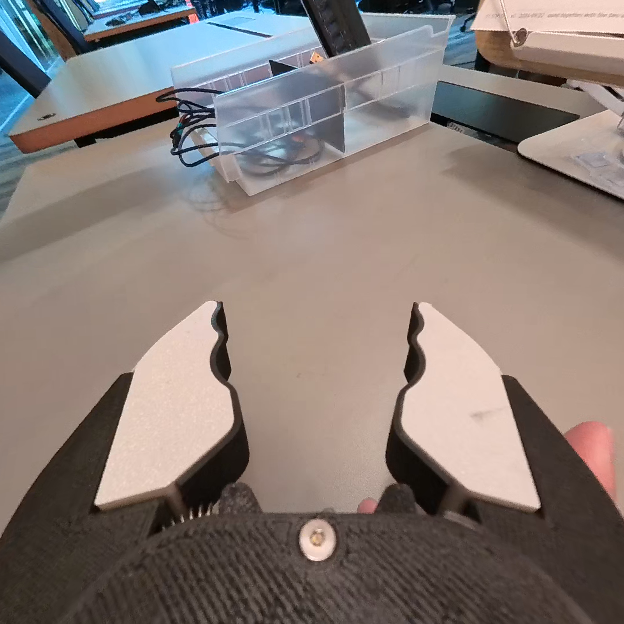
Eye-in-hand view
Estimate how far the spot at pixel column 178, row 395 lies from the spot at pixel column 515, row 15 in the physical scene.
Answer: Approx. 13.7 inches.
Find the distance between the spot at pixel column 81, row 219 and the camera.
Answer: Approx. 16.1 inches.
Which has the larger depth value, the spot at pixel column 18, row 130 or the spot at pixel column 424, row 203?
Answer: The spot at pixel column 18, row 130.
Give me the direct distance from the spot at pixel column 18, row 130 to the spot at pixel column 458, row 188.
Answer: Approx. 30.6 inches.
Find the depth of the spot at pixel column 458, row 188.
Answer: Approx. 12.2 inches.
